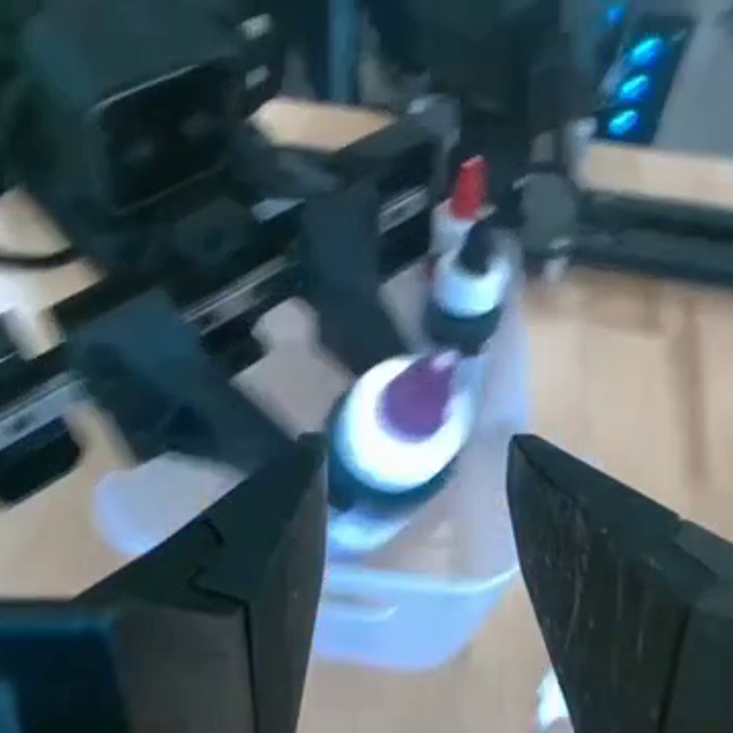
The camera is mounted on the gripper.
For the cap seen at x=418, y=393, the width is 1.2 centimeters.
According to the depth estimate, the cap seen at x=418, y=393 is 13.5 centimeters from the camera.
